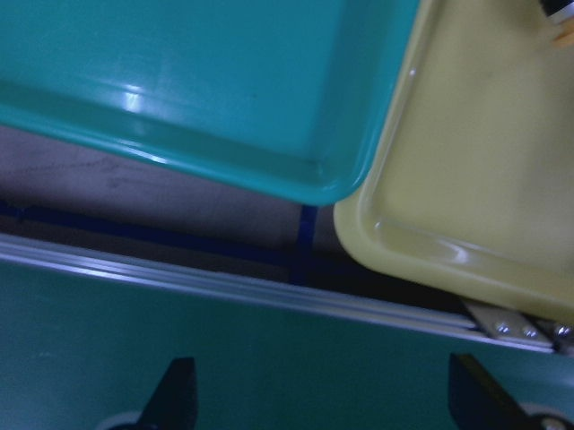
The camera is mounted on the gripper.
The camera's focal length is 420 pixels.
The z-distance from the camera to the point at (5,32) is 22.9cm.
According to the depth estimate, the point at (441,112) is 23.9cm from the camera.
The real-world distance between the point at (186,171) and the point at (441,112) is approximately 14.7cm.
